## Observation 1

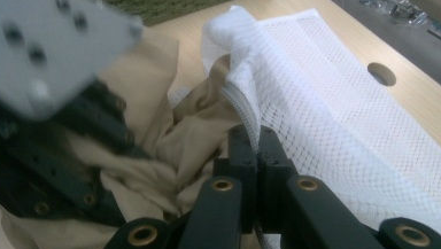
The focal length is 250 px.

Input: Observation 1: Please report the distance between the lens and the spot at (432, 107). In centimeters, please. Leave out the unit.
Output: 38.3
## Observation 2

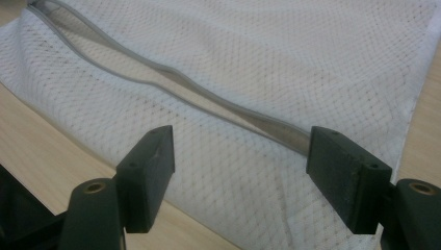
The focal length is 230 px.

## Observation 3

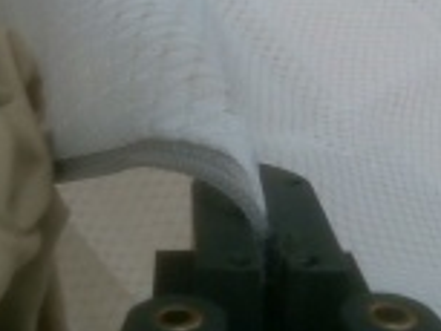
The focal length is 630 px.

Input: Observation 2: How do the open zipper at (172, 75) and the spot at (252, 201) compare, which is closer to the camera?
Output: spot at (252, 201)
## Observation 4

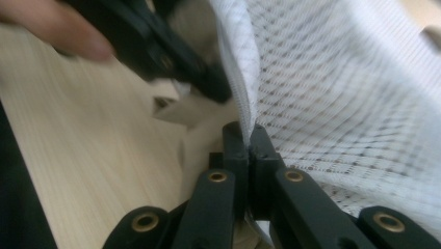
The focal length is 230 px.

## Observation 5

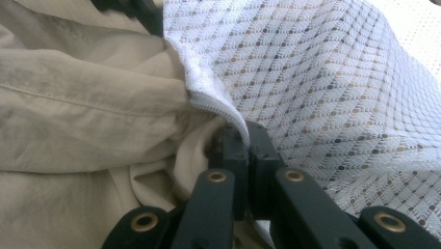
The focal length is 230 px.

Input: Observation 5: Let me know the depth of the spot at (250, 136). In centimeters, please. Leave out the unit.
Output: 9.3
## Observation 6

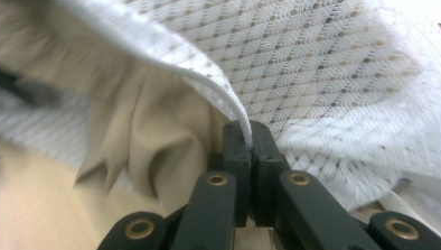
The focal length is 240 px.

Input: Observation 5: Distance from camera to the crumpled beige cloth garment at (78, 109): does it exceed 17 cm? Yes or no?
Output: No.
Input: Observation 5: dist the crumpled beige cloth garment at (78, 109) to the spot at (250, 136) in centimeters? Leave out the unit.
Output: 7.5
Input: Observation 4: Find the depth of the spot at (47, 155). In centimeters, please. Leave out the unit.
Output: 19.3
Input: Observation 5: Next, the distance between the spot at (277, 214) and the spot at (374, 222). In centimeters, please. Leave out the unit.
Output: 2.6
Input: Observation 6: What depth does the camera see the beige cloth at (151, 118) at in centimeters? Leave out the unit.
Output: 13.9
